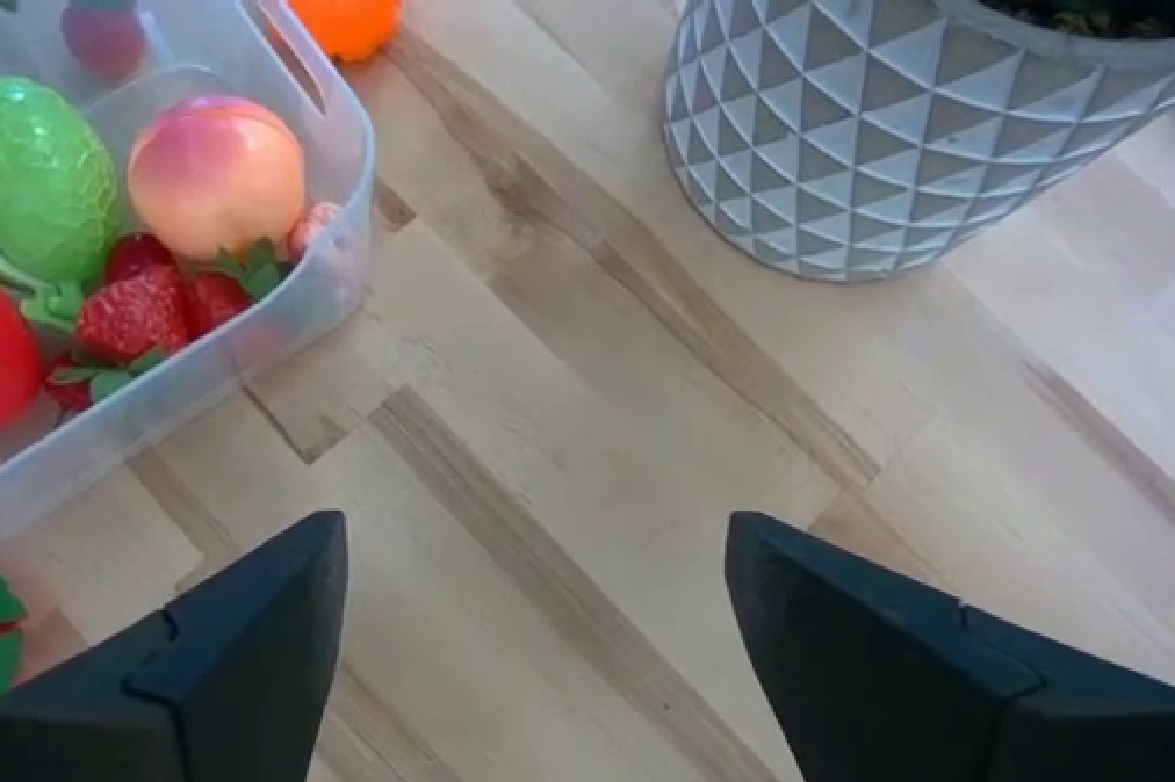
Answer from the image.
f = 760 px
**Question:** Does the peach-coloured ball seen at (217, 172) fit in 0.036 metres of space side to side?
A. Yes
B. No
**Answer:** B. No

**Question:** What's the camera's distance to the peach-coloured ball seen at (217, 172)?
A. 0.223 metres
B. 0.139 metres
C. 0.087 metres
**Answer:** A. 0.223 metres

